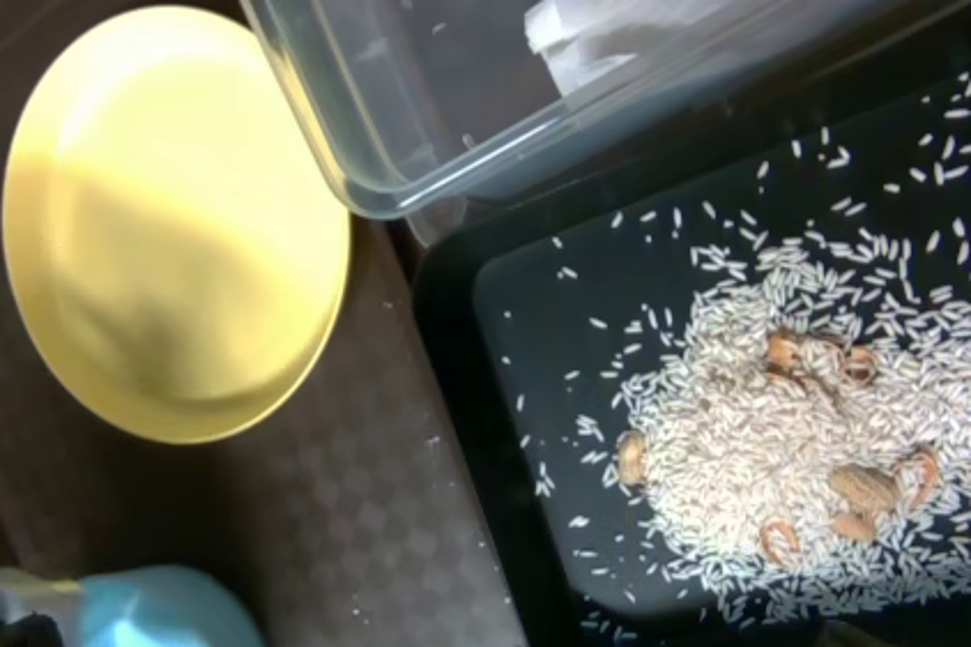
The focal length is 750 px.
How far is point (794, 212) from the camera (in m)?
0.253
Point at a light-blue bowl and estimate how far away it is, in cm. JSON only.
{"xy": [164, 622], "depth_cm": 32.9}
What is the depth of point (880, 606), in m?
0.265
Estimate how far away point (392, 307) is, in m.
0.312
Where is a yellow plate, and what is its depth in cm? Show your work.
Location: (173, 215)
Edges: (69, 46), (263, 418)
Size in pixels = √((263 − 69)² + (418 − 46)²) = 420 px
Actual size ≈ 18.4 cm
Depth = focal length × actual size ÷ size in pixels = 750 × 18.4 ÷ 420 = 32.9 cm
